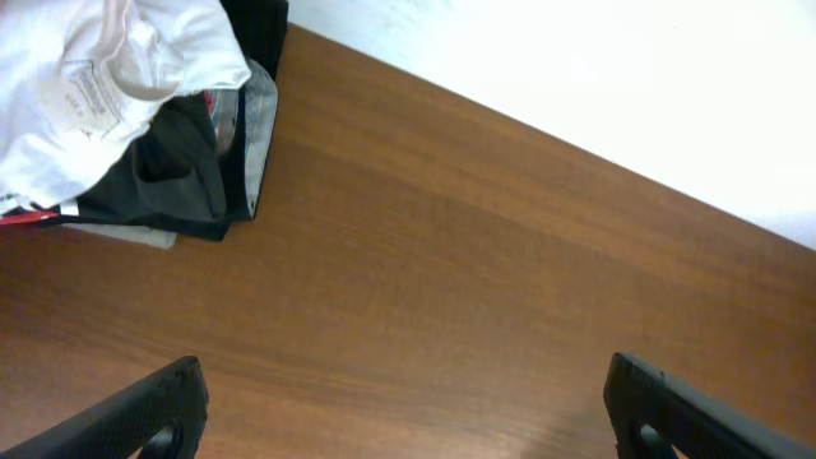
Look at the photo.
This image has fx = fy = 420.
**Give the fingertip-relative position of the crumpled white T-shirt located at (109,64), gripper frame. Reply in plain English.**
From the current fingertip position, the crumpled white T-shirt located at (109,64) is reached by moving 22.9cm to the left, 4.9cm up and 26.4cm forward.

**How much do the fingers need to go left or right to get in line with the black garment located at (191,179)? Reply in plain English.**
I need to move sideways to line up with the black garment located at (191,179), and the move is 18.0cm to the left.

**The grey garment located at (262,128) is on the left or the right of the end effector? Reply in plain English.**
To line up with the grey garment located at (262,128), the gripper must shift left.

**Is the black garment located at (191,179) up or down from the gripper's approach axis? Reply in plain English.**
In the gripper frame, the vertical direction toward the black garment located at (191,179) is down.

